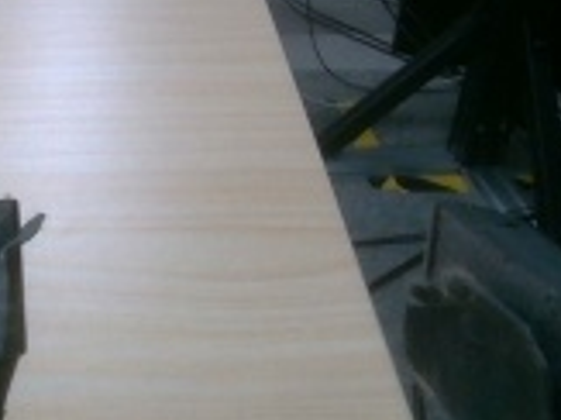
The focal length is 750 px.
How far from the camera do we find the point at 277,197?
260mm

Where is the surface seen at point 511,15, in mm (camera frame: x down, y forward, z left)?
(-241, 981, -279)

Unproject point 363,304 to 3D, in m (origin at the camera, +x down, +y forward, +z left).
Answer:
(0.027, 0.222, -0.023)

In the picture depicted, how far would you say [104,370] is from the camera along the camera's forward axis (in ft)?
0.634

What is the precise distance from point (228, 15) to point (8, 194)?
17.9cm

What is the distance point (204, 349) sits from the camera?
0.663 ft

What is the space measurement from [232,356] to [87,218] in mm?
74

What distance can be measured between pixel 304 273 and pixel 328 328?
0.023 m

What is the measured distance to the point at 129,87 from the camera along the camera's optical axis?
316 millimetres

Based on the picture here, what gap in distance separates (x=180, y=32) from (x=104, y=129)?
97mm

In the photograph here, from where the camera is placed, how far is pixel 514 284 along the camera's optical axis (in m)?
0.085

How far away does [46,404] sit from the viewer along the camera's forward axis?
18.2cm

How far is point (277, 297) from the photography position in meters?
0.221

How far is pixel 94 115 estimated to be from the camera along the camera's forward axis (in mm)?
297

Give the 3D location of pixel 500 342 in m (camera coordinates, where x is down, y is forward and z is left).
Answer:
(0.014, 0.086, -0.023)

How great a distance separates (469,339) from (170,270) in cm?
14.5

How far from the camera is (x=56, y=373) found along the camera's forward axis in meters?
0.190

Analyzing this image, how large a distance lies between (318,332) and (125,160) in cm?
10.4
